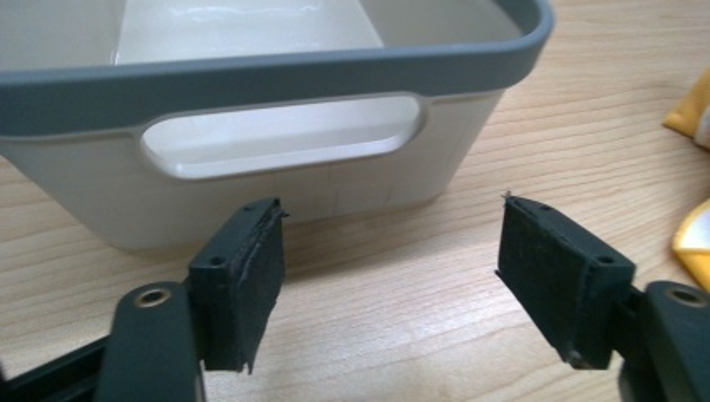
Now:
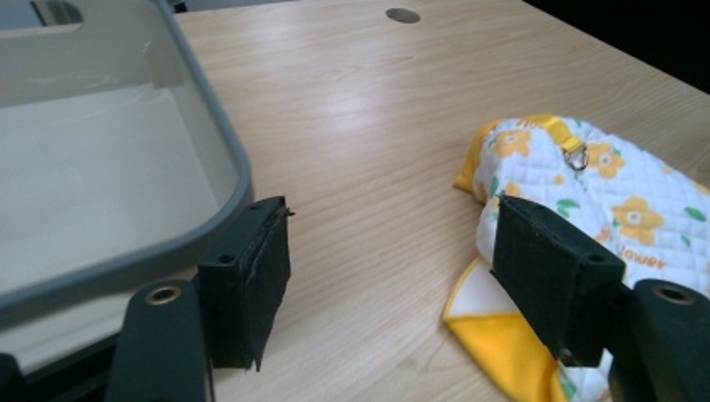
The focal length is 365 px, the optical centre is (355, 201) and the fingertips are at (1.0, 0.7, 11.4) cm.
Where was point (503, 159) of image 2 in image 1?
out of view
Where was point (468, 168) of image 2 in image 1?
[689, 107]
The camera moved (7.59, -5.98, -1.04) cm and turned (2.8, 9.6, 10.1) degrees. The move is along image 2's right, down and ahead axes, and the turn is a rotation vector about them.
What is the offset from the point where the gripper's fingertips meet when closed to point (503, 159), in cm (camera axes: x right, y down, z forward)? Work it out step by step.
Same point in image 1: out of view, so can't triangulate
Estimated depth ≈ 22.7 cm
Right of the camera = (x - centre x) · depth / focal length = (503 - 355) · 22.7 / 365 = 9.2 cm
Down from the camera = (y - centre y) · depth / focal length = (159 - 201) · 22.7 / 365 = -2.6 cm
From the fingertips = (right, down, depth) - fingertips = (9.2, -2.6, 22.7) - (1.0, 0.7, 11.4) = (8.2, -3.3, 11.3) cm
Is that point where the fingertips would close? no
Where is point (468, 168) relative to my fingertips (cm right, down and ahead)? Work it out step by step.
Same point in image 1: (689, 107)
Lens distortion: small
Without the rotation = (689, 107) rotated by (-2.8, -9.6, -10.1) degrees = (571, 91)
Shift in x = 571 - 468 = 103 px
Pixels from centre = 571 - 355 = 216 px
Depth = (focal length · move right - pixels from centre · move ahead) / shift = (365 · 7.59 - 216 · (-1.04)) / 103 = (2770.35 - (-224.64)) / 103 = 2994.99 / 103 = 29.1 cm
Right of the camera = (x - centre x) · depth / focal length = (468 - 355) · 29.1 / 365 = 9.0 cm
Down from the camera = (y - centre y) · depth / focal length = (168 - 201) · 29.1 / 365 = -2.6 cm
From the fingertips = (right, down, depth) - fingertips = (9.0, -2.6, 29.1) - (1.0, 0.7, 11.4) = (8.0, -3.3, 17.7) cm
Is that point where the fingertips would close? no
